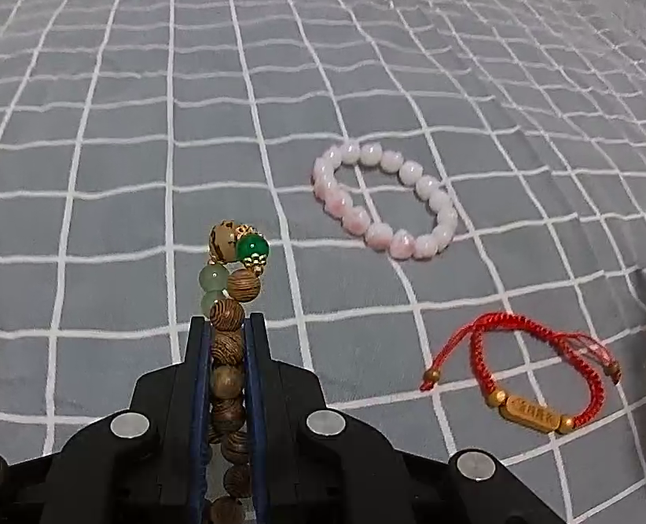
(1) If I'm looking through this camera, how far away is the surface at (387, 344)?
Solution: Around 19.1 centimeters.
(2) Could you estimate how far the surface at (282, 412) is from the camera?
Solution: The surface at (282, 412) sits about 8.4 centimeters away.
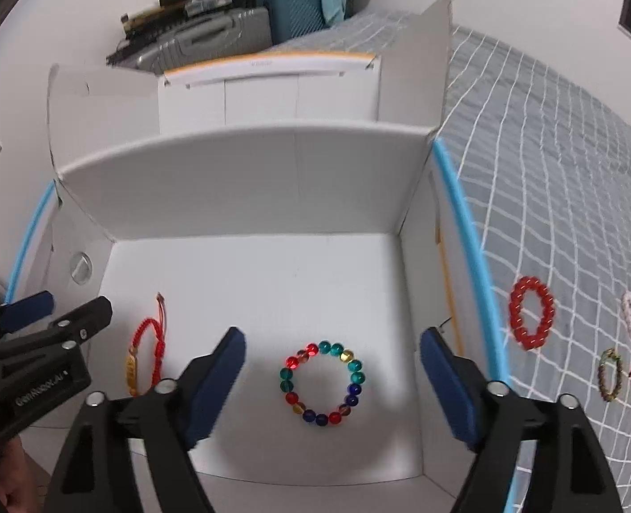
(3) If I'm looking through this camera, how far away is the surface at (197, 52)?
Solution: Around 50.3 centimeters.
(4) Could you estimate how far the surface at (341, 354) is from the camera?
Solution: The surface at (341, 354) sits about 20.2 centimeters away.
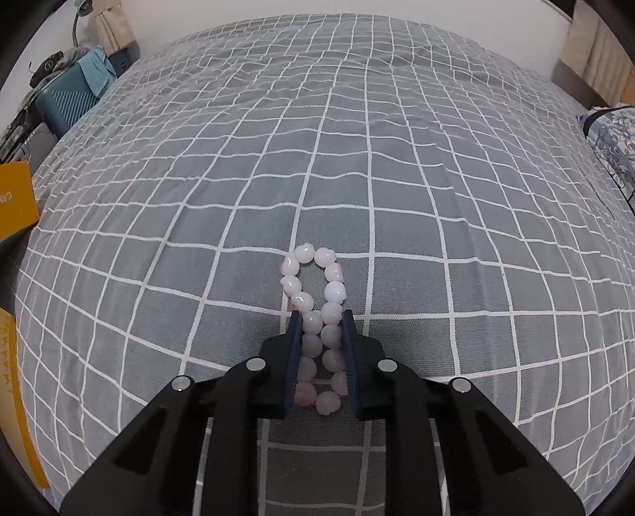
(5) If I'm looking through this camera, how far away is the surface at (353, 258)?
Solution: Around 14.5 centimeters.
(6) Could you estimate how far the surface at (222, 271) is from the camera?
Solution: The surface at (222, 271) sits about 14.2 centimeters away.
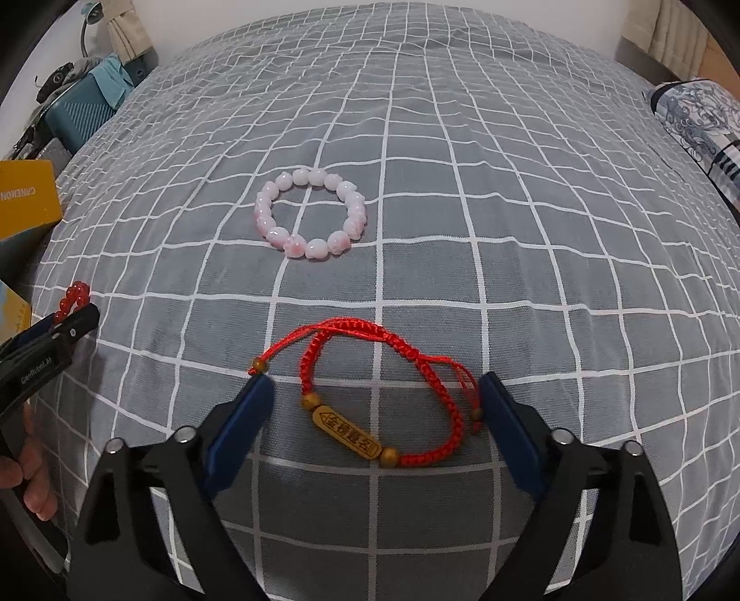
(7) If I'm looking through this camera, how far away is the surface at (582, 239)?
Solution: Around 14.5 centimeters.
(8) Could you estimate how far the surface at (363, 441) is from the camera?
Solution: The surface at (363, 441) sits about 9.9 centimeters away.
